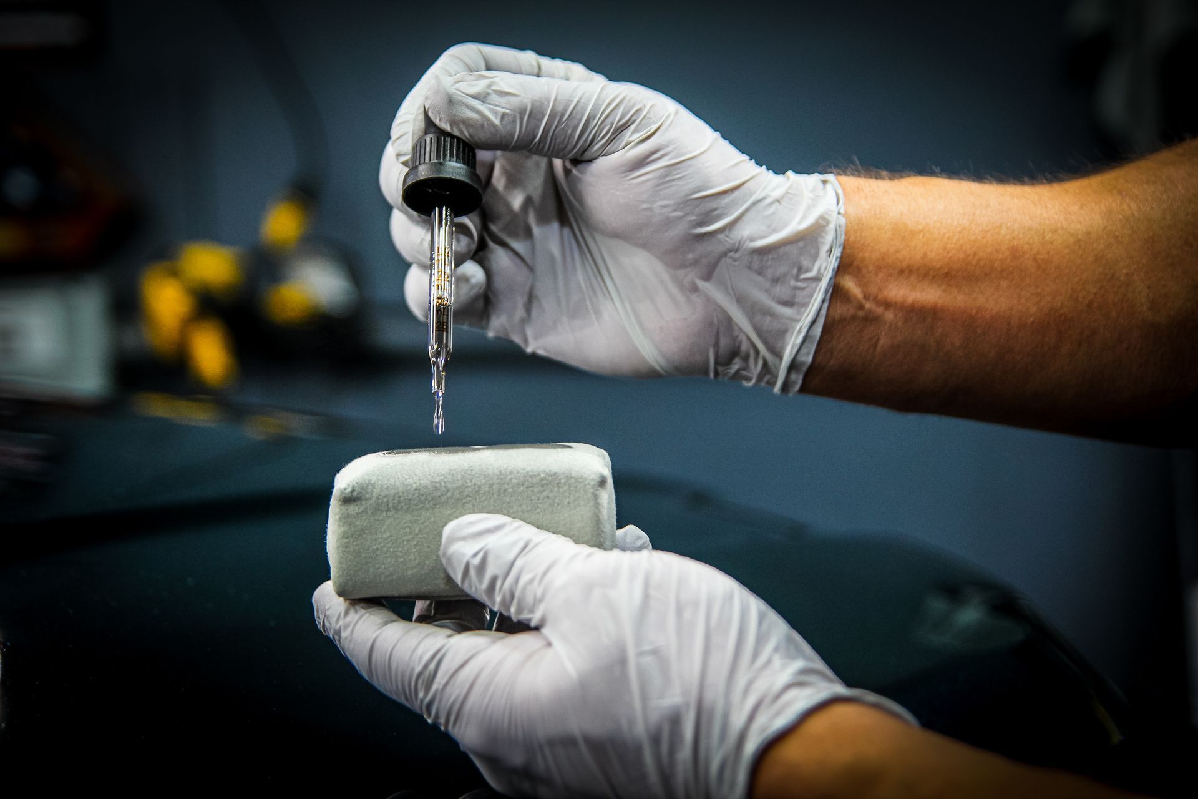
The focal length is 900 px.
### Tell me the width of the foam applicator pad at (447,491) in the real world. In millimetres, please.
40 millimetres

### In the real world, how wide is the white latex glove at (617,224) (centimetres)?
10.5 centimetres

